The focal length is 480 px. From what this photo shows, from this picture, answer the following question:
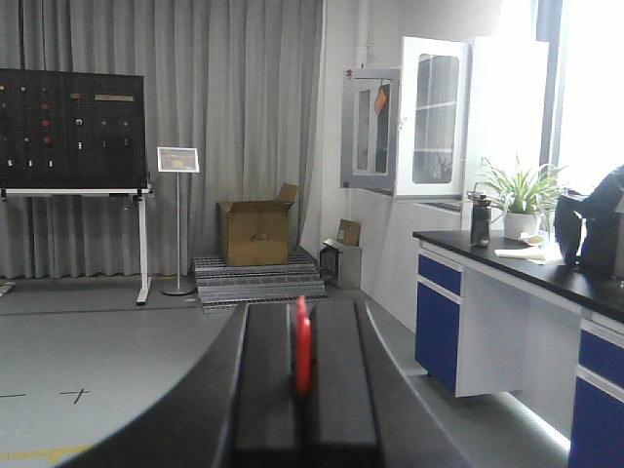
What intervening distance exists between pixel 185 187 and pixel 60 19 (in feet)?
5.189

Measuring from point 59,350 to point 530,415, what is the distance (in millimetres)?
2387

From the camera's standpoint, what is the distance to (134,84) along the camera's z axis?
329.7cm

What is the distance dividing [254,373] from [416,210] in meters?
3.020

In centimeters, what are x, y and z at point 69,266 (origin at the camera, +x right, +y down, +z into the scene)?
(-186.0, 42.8, 392.6)

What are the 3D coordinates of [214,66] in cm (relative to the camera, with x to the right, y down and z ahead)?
(-70.7, -123.4, 404.1)

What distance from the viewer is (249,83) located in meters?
4.138

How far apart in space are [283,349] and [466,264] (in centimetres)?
205.3

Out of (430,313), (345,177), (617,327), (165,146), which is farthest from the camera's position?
(165,146)

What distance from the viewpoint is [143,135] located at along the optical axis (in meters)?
3.338

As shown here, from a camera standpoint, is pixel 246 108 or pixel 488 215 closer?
pixel 488 215

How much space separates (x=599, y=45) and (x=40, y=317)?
369.2cm

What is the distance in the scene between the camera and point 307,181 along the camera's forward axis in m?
4.342

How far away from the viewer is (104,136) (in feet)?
10.751

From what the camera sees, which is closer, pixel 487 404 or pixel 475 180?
pixel 487 404

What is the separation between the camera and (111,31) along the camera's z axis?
3.805m

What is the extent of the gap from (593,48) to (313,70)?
220.1cm

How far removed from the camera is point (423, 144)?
2.425 m

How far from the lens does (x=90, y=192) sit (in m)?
3.289

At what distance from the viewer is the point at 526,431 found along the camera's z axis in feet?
6.520

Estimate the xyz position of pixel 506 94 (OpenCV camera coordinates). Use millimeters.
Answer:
(1056, -611, 2463)

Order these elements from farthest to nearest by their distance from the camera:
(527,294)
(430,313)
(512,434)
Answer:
(430,313), (527,294), (512,434)
